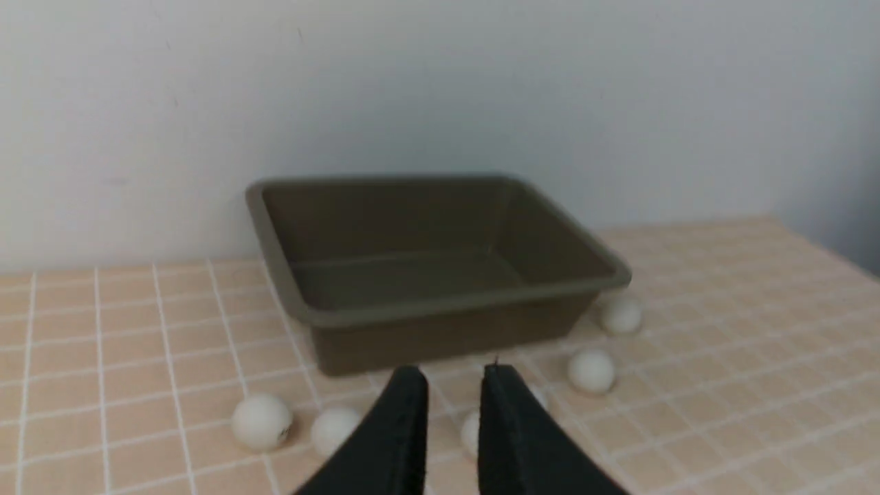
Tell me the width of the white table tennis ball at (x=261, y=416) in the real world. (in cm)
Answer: approx. 3.9 cm
